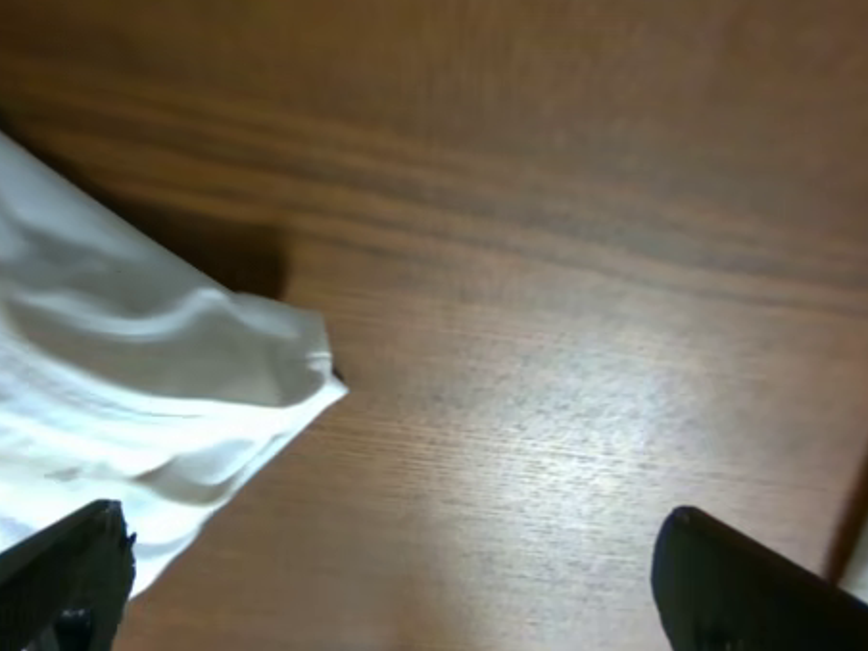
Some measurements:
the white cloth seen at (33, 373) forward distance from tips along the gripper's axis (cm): 9.4
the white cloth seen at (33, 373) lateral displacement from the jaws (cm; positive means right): -11.2
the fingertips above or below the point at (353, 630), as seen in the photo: above
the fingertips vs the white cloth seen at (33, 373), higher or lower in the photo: lower
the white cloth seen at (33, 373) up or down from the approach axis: down
